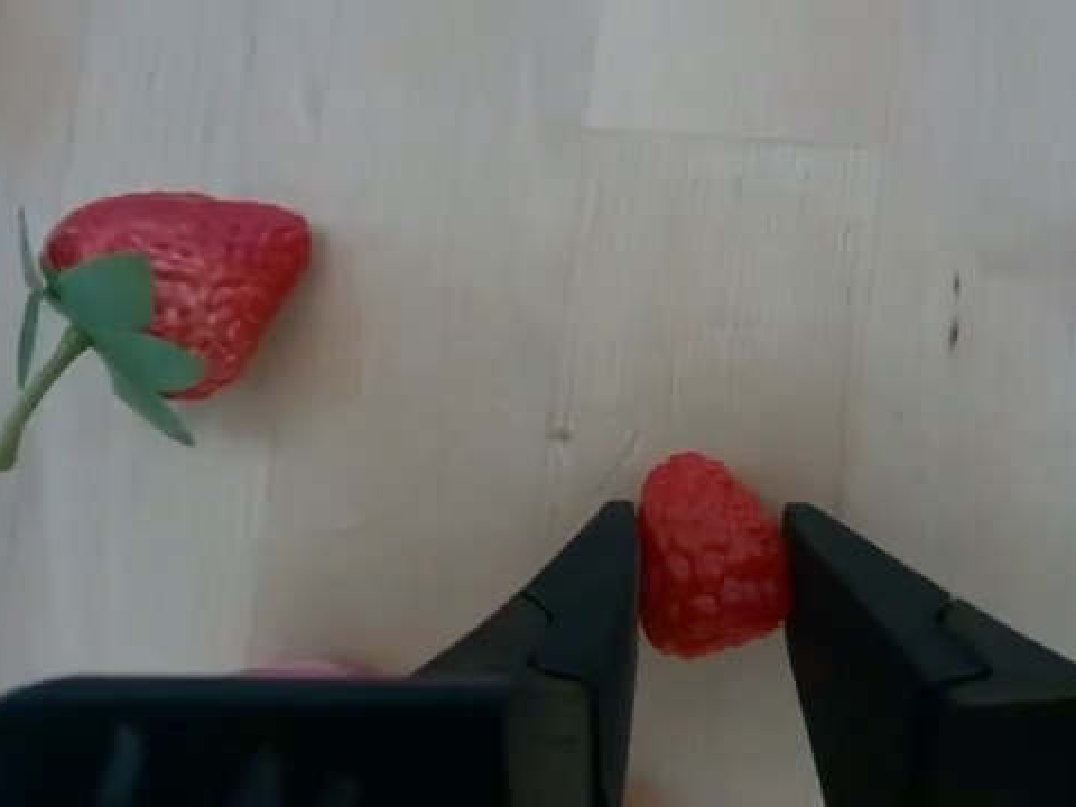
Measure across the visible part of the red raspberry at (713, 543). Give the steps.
Actual size ≈ 2.8 cm
Edge pixels: (711, 457), (716, 652)
Apparent size = √((716 − 711)² + (652 − 457)²) = 195 px
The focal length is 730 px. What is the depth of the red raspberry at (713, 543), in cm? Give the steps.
Distance from the camera = focal length × actual size / apparent size = 730 × 2.8 / 195 = 10.5 cm
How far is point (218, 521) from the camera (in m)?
0.128
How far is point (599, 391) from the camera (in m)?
0.123
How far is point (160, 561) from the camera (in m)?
0.129
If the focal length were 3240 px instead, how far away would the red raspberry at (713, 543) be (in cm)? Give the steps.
Distance from the camera = focal length × actual size / apparent size = 3240 × 2.8 / 195 = 46.5 cm
